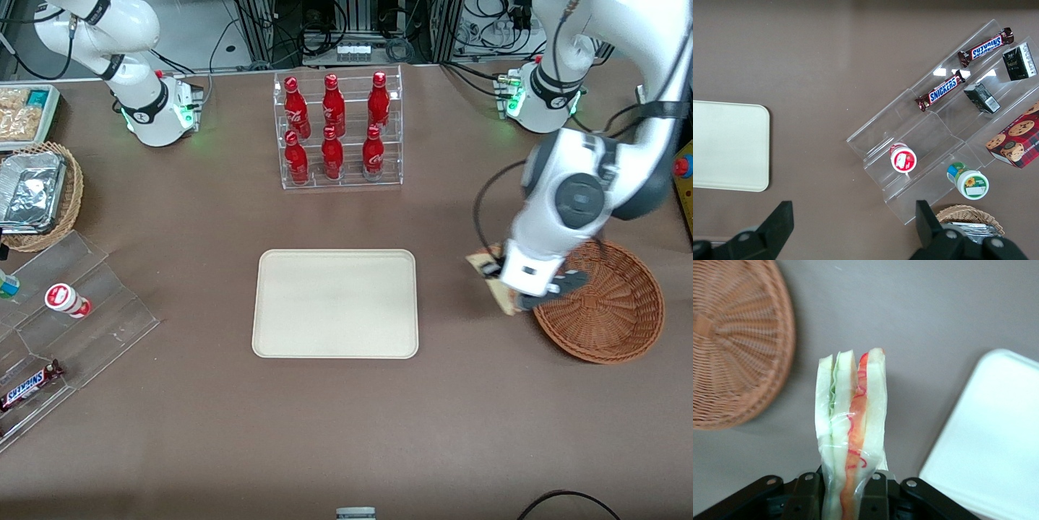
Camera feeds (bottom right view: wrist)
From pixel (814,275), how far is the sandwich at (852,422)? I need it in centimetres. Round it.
approx. 25 centimetres

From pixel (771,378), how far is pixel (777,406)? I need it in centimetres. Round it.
approx. 8 centimetres

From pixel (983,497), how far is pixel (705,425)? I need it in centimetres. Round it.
approx. 47 centimetres

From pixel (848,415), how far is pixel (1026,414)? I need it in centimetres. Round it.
approx. 33 centimetres

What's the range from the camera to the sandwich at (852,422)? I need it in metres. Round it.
approx. 0.13 metres

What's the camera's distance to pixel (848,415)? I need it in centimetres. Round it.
approx. 13 centimetres

